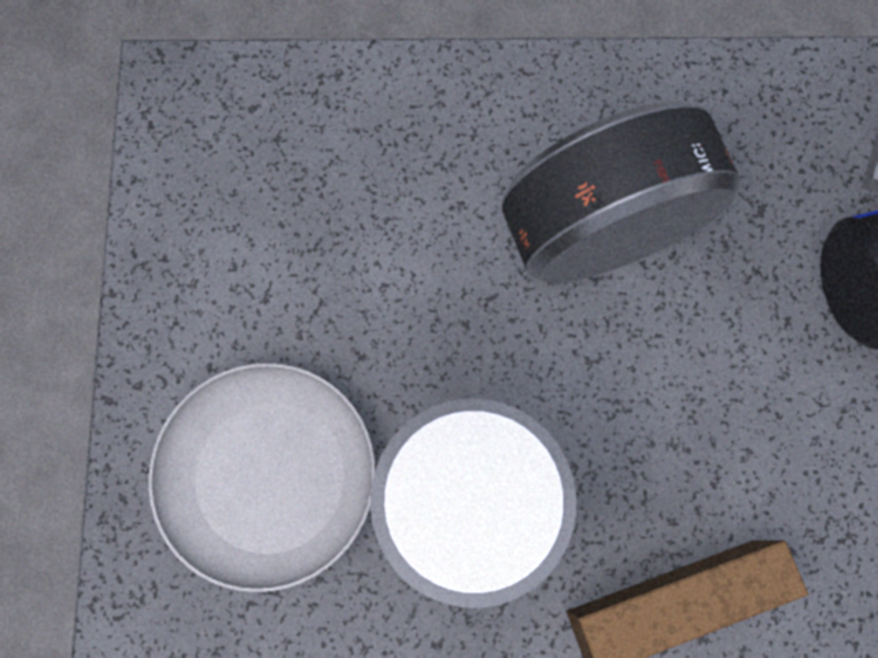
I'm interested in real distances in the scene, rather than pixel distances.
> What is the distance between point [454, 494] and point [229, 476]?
about 15.5 centimetres
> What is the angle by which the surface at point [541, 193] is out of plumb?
about 37 degrees
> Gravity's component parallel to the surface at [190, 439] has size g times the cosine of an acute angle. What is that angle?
about 50 degrees
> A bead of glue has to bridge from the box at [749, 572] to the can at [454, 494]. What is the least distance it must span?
about 2.9 centimetres
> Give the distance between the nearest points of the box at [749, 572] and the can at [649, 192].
about 12.0 centimetres
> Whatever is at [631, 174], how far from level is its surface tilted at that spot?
about 8 degrees
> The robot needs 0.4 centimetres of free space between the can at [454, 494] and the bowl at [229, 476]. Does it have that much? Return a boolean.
true
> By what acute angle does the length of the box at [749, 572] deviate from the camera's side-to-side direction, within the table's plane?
about 20 degrees
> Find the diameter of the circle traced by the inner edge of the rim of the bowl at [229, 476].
about 8.3 centimetres
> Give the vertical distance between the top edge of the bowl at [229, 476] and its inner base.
about 1.6 centimetres
